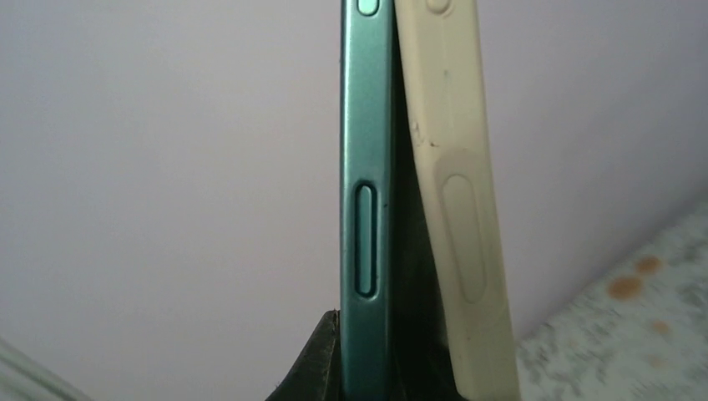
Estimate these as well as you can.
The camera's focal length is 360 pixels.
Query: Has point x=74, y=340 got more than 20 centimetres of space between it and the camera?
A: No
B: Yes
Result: B
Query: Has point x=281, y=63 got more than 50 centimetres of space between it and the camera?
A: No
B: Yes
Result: A
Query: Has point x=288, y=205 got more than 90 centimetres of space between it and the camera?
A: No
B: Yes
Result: A
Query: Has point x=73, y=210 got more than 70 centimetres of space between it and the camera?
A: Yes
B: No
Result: B
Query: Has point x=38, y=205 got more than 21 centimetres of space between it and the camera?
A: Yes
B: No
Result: A
